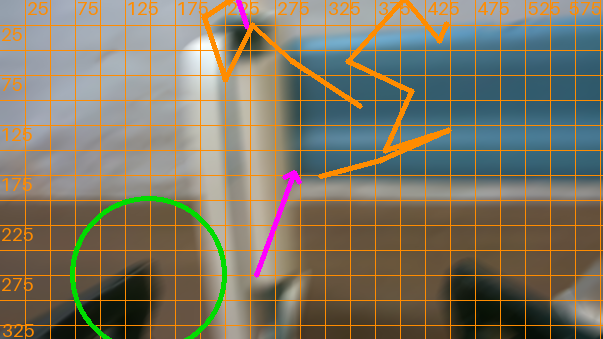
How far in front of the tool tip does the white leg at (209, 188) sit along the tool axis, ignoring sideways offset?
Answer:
7.7 centimetres
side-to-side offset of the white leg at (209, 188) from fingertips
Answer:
left: 5.3 centimetres
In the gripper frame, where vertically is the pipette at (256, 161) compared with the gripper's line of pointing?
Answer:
up: 0.6 centimetres
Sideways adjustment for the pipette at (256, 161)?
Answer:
left: 2.3 centimetres
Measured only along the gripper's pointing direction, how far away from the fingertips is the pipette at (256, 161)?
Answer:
6.3 centimetres
